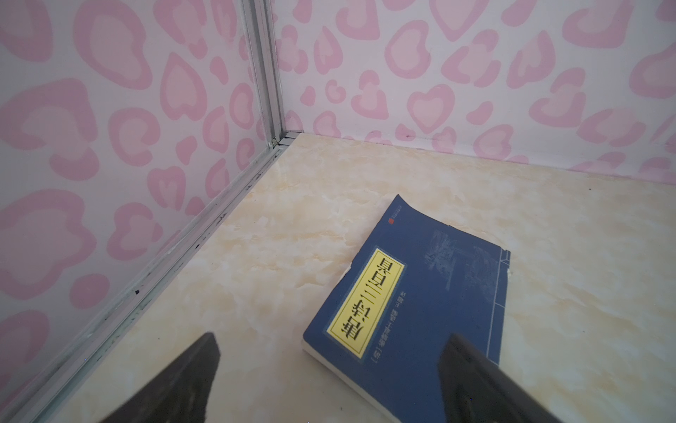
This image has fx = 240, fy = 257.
Is it the point at (258, 15) or the point at (503, 283) that's farther from the camera?
point at (258, 15)
Which is closer to the camera if you compare the point at (131, 383) and the point at (330, 100)?
point at (131, 383)
Identify whichever of the point at (270, 14) and the point at (280, 286) lies farther from the camera.
point at (270, 14)
I'd like to know the distance between the point at (131, 383) and the point at (258, 15). Use centimetres. Number only.
45.9
dist the point at (248, 284) to the point at (503, 283)? Use centimetres. Number only.
23.9
Estimate the distance from the camera to the point at (248, 284). Use centimetres. Number only.
23.1
